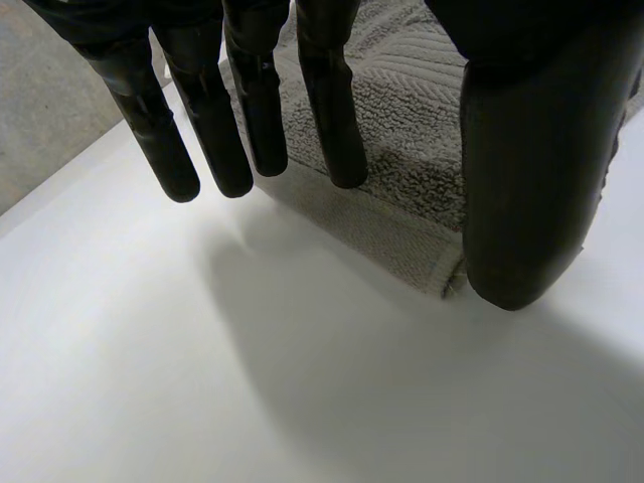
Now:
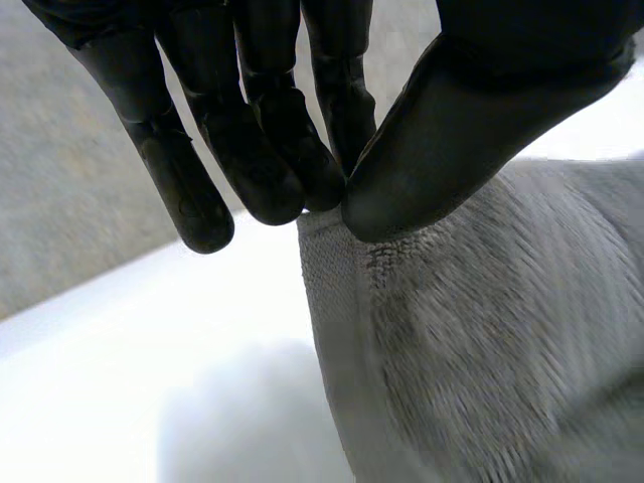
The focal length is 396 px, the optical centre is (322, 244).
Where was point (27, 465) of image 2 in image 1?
[72, 282]
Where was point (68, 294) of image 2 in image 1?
[69, 165]
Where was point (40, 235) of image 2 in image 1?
[18, 110]
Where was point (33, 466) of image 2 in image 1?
[77, 281]
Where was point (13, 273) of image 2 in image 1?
[9, 153]
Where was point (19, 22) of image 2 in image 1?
out of view
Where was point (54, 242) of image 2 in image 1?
[35, 114]
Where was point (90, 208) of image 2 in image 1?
[56, 72]
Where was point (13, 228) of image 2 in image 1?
out of view
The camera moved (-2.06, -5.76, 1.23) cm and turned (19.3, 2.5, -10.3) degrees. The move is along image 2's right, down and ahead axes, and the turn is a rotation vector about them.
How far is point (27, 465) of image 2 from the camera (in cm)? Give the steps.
Match in image 1: (72, 282)
Lens distortion: small
Corrected for the turn = (72, 282) rotated by (-19.3, -2.5, 10.3) degrees = (11, 375)
Disparity in y = 375 − 465 = -90 px
Pixels from centre = 375 − 244 = 131 px
Depth = (focal length × move down − pixels from centre × move ahead) / disparity = (396 × (-5.76) − 131 × 1.23) / (-90) = (-2280.96 − 161.13) / (-90) = -2442.09 / (-90) = 27.1 cm
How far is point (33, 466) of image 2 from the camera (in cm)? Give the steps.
Match in image 1: (77, 281)
Lens distortion: small
Corrected for the turn = (77, 281) rotated by (-19.3, -2.5, 10.3) degrees = (17, 375)
Disparity in y = 375 − 466 = -91 px
Pixels from centre = 375 − 244 = 131 px
Depth = (focal length × move down − pixels from centre × move ahead) / disparity = (396 × (-5.76) − 131 × 1.23) / (-91) = (-2280.96 − 161.13) / (-91) = -2442.09 / (-91) = 26.8 cm
